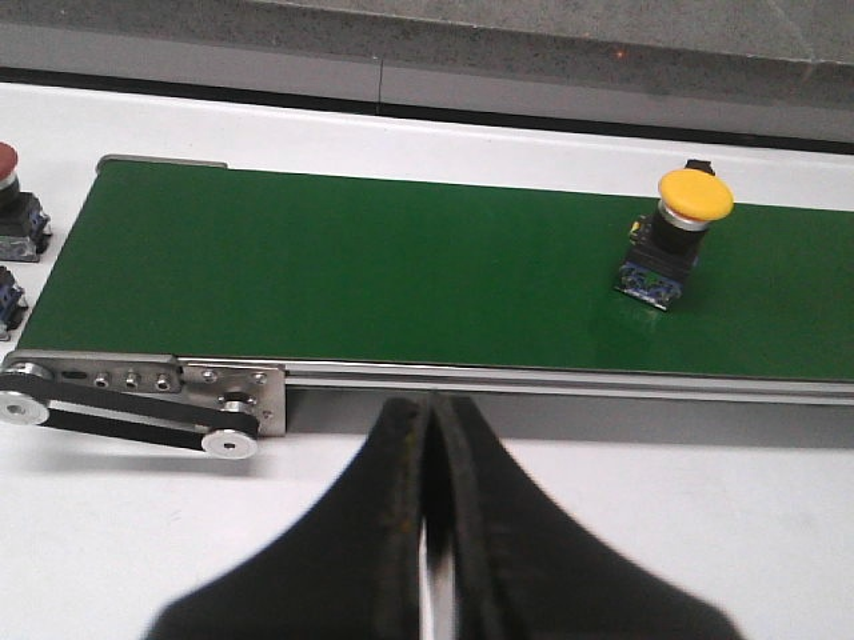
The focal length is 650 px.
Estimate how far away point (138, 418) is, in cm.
31.4
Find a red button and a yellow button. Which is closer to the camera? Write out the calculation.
Red button: at (7, 154), depth ≈ 39.7 cm
Yellow button: at (695, 194), depth ≈ 35.0 cm
Comparison: 35.0 < 39.7
Answer: yellow button
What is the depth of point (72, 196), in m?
0.483
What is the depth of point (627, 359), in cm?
35.4
